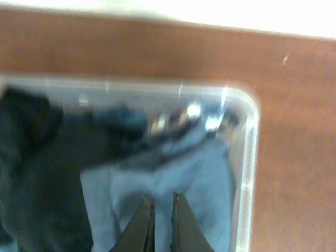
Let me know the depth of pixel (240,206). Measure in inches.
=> 8.2 inches
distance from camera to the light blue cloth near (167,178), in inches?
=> 8.4 inches
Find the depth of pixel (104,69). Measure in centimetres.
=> 40.8 centimetres
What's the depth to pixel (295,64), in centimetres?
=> 34.7 centimetres
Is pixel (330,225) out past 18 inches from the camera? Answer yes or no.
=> No
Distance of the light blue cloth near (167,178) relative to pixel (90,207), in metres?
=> 0.081 metres
